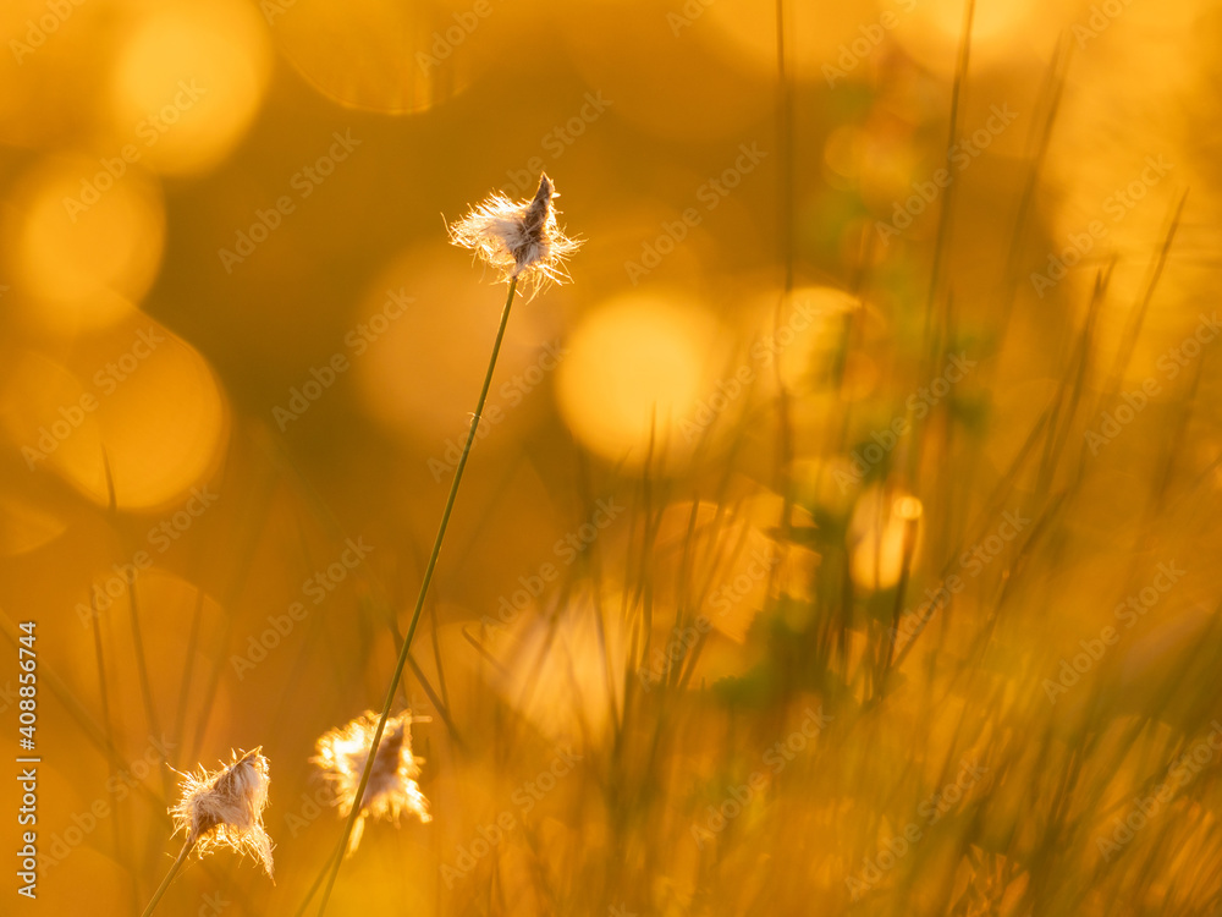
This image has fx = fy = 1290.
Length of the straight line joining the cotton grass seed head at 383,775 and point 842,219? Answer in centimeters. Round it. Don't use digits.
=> eighteen centimetres
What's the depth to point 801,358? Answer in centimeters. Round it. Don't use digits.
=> thirty-two centimetres
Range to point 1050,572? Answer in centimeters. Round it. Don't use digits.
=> twenty-eight centimetres
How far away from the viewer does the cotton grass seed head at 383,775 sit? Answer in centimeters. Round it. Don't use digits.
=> twenty-five centimetres
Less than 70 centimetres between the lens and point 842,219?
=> yep
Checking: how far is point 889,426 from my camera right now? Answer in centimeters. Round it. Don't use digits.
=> twenty-nine centimetres
